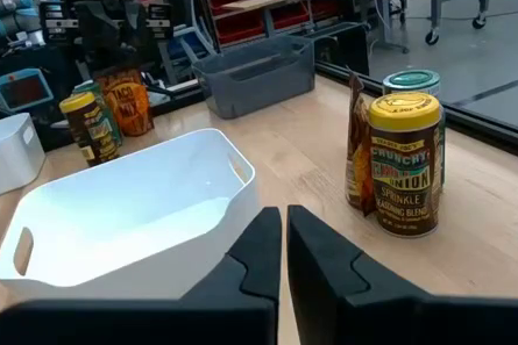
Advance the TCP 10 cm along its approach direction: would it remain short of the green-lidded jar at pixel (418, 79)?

Yes.

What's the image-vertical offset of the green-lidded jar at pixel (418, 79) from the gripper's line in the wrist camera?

Up by 0.7 cm.

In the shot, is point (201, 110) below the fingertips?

No.

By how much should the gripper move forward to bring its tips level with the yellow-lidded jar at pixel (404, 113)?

15.7 cm.

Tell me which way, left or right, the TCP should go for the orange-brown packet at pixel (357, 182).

Right.

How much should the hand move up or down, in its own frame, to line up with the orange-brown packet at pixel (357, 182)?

Down by 7.9 cm.

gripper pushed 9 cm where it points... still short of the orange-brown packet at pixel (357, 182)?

Yes.

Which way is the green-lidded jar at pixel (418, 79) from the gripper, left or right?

Right.

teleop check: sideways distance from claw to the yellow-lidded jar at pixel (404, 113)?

Right by 9.8 cm.

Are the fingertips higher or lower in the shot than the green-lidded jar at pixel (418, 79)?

Lower.

